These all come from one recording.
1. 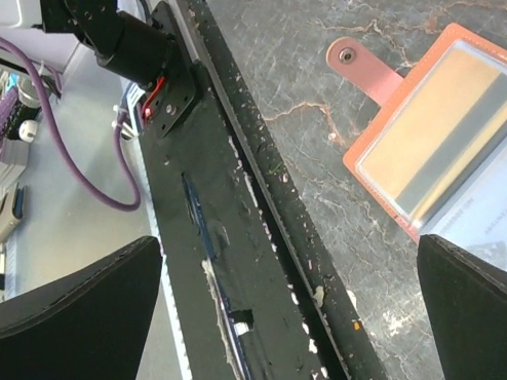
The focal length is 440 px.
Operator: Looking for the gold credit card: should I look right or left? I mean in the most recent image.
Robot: right
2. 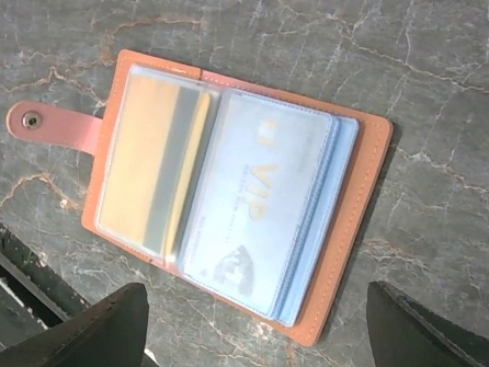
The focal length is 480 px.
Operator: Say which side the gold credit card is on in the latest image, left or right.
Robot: left
